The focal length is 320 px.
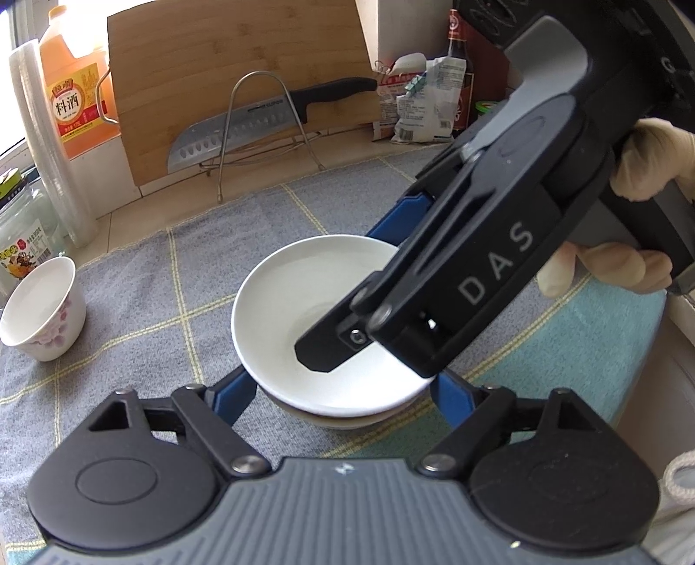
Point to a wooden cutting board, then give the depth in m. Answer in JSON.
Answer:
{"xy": [243, 82], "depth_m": 0.326}

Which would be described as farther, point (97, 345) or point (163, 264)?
point (163, 264)

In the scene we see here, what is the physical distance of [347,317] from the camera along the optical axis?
10.8 cm

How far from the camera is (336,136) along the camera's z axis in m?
0.514

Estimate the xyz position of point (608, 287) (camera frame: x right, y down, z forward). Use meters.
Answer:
(0.288, -0.005, 0.265)

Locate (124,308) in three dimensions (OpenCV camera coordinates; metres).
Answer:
(-0.205, 0.016, 0.253)

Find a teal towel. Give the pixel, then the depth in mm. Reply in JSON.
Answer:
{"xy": [599, 347], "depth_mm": 217}

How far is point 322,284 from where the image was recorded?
193mm

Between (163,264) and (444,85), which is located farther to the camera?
(444,85)

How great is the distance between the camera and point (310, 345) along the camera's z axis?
0.119 m

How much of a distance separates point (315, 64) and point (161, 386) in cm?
42.2

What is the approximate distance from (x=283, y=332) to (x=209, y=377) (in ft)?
0.283

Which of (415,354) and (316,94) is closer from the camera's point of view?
(415,354)

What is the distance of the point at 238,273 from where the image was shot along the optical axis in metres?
0.286

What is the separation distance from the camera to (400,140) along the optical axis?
49.0 cm

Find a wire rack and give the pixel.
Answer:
(260,131)

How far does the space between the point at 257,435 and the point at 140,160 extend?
1.097 ft

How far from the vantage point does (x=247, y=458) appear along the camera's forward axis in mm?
61

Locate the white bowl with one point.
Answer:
(321,313)

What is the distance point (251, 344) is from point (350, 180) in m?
0.305

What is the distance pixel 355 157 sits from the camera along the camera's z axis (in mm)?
450
